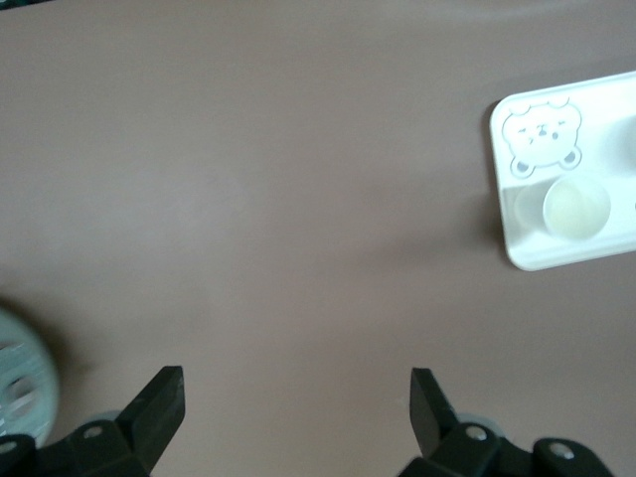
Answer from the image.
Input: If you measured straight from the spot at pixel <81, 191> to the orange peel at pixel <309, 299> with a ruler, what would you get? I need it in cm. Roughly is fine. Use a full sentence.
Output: This photo doesn't show any orange peel.
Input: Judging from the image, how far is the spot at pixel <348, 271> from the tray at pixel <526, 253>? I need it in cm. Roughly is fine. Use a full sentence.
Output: The straight-line distance between the spot at pixel <348, 271> and the tray at pixel <526, 253> is 23 centimeters.
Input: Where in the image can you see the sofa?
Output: I can't see the sofa here.
